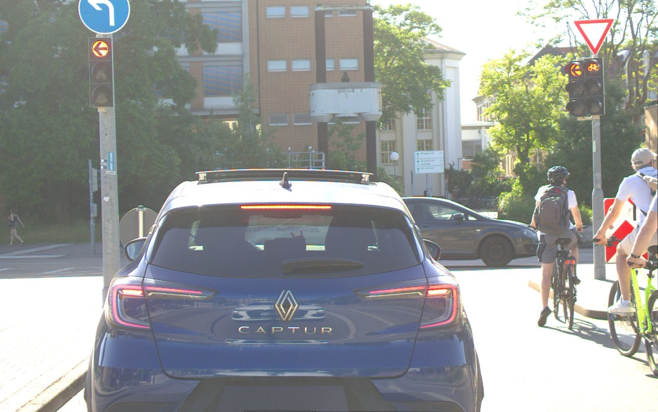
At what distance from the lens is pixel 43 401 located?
7.80 meters

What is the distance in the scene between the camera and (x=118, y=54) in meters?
54.3

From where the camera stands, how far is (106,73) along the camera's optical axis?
6459cm

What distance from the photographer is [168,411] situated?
190 inches

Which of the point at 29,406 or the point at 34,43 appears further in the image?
the point at 34,43

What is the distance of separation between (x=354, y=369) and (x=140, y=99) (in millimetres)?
49405

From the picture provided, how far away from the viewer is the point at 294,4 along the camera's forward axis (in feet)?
261

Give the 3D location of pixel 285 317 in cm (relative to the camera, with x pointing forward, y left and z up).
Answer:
(480, 17, -47)

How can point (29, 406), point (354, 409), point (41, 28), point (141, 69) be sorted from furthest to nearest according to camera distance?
1. point (141, 69)
2. point (41, 28)
3. point (29, 406)
4. point (354, 409)

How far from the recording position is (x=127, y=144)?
61.3m

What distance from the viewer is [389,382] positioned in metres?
4.87

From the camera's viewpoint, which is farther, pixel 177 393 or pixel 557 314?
pixel 557 314

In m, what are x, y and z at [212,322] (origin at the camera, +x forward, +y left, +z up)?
(4.87, 0.47, -0.50)

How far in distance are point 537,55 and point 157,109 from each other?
25.8m

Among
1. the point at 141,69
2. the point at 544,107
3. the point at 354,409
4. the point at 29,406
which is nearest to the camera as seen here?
the point at 354,409

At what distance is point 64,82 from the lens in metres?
53.4

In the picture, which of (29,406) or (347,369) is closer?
(347,369)

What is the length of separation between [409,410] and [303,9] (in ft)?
249

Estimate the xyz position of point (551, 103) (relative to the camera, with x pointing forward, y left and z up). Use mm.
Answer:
(75808, -14481, 6296)

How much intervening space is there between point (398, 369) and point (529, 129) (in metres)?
72.6

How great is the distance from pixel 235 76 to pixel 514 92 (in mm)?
18735

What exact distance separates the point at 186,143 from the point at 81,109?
27.2 feet

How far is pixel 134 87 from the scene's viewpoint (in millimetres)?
53164
